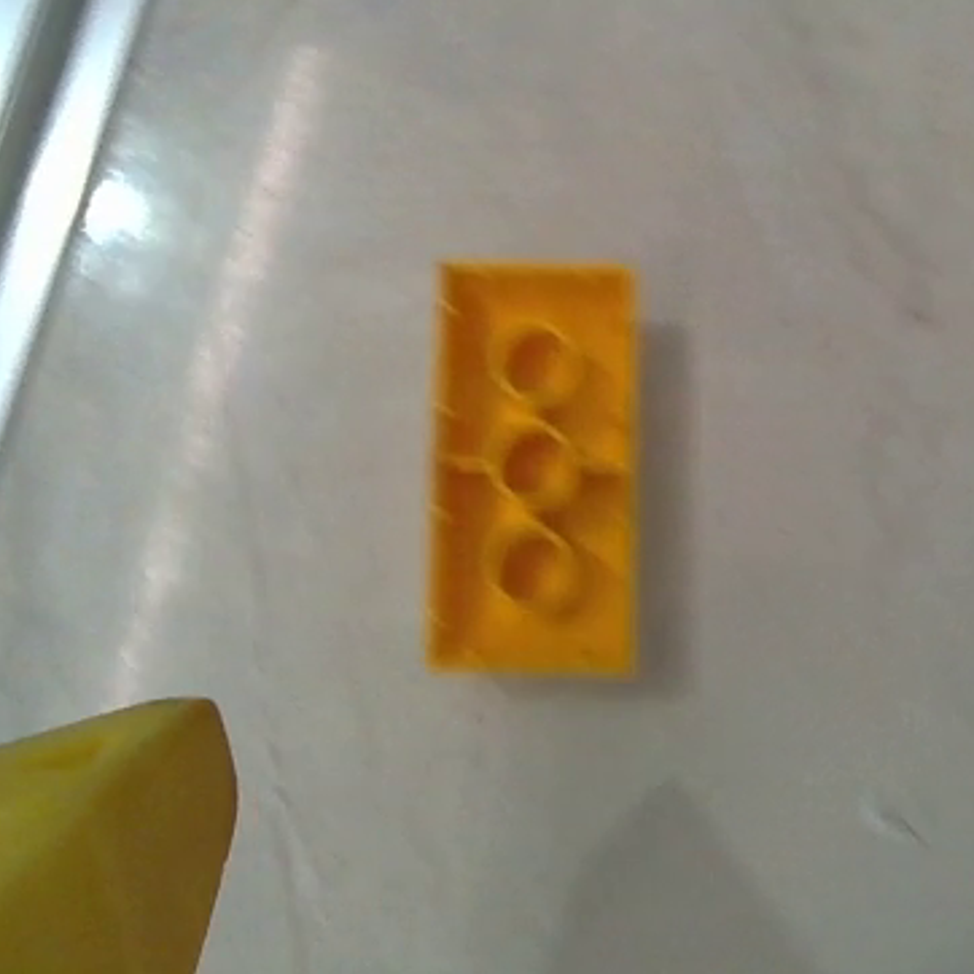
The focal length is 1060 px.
Query: Is the orange lego at pixel [536, 340] less than 6.5 cm away from the gripper tips or not? Format: JSON
Result: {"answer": false}
